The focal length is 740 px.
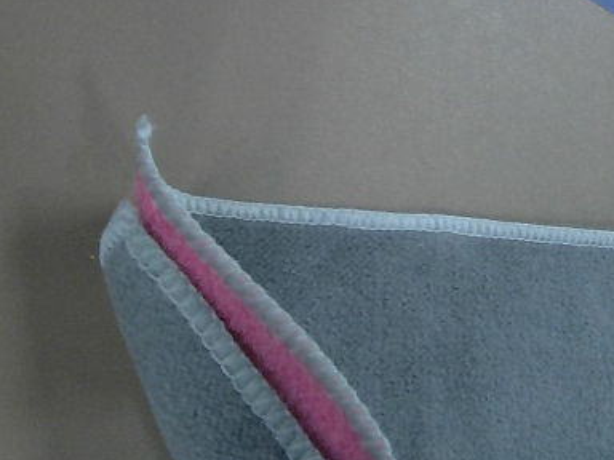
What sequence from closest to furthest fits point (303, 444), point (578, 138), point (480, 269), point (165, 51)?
point (303, 444) < point (165, 51) < point (480, 269) < point (578, 138)

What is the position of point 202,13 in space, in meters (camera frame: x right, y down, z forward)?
(-0.032, -0.066, 0.224)

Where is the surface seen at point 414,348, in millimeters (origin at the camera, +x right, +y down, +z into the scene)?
(33, 37, 231)

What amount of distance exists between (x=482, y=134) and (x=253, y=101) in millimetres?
80

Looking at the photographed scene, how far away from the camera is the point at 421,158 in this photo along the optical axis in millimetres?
241

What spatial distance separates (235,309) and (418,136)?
8.9cm

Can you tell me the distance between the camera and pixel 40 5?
210 mm

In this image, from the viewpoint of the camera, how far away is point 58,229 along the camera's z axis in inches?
8.13

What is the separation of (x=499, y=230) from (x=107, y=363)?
0.426ft

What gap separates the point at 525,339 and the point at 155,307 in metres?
0.120

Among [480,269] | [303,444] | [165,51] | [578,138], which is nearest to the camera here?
[303,444]

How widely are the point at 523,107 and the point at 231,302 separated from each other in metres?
0.130

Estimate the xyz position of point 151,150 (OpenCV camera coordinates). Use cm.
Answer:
(-4.5, -2.3, 21.6)

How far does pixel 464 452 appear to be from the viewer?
23.2 cm

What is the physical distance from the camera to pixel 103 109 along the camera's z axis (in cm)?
21.3

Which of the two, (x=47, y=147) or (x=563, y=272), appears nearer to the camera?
(x=47, y=147)

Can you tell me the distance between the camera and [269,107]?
0.228 meters

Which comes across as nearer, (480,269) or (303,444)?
(303,444)

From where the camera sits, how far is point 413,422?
0.746 feet

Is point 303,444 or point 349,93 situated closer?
point 303,444

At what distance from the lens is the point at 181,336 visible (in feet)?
0.669

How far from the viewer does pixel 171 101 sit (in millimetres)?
219

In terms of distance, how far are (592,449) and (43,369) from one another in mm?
174
